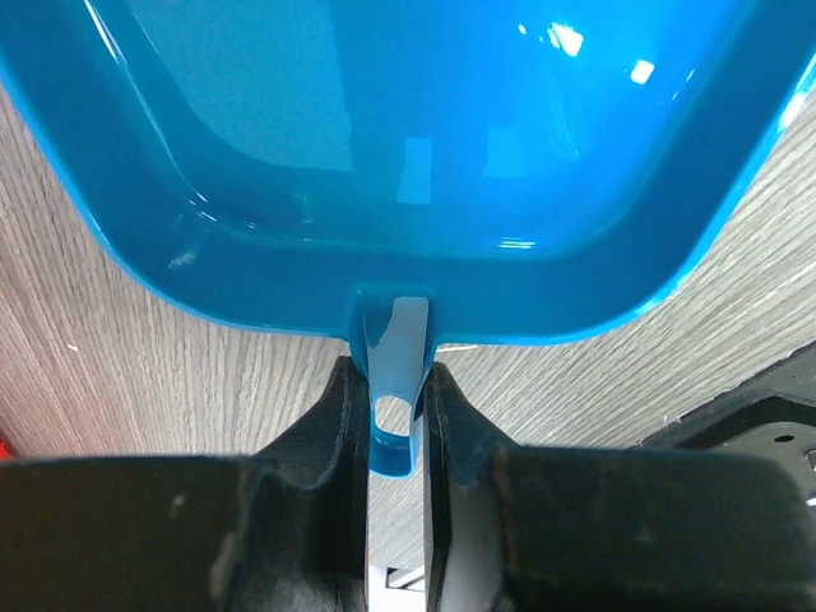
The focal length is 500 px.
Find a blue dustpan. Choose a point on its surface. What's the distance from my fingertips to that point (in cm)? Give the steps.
Where the fingertips would meet: at (397, 370), depth ≈ 14.9 cm
Blue dustpan: at (395, 177), depth ≈ 11.4 cm
Ahead = object depth - fingertip depth = 11.4 - 14.9 = -3.5 cm
Right of the fingertips ≈ 0.0 cm
Down from the fingertips ≈ -4.8 cm
Total distance = sqrt(ahead^2 + right^2 + down^2) = sqrt((-3.5)^2 + 0.0^2 + (-4.8)^2) = 5.9 cm
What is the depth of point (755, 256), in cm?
12.2
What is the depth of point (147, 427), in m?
0.217
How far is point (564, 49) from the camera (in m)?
0.091
